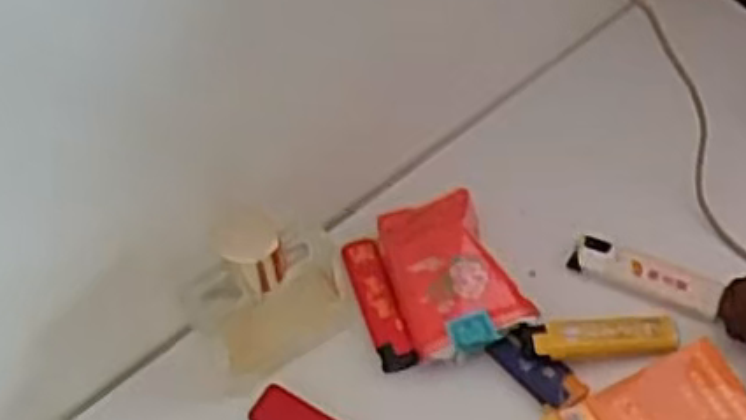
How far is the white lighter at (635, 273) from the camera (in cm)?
59.9
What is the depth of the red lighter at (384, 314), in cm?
59.1
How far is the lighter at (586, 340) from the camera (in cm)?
57.4
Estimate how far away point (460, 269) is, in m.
0.58
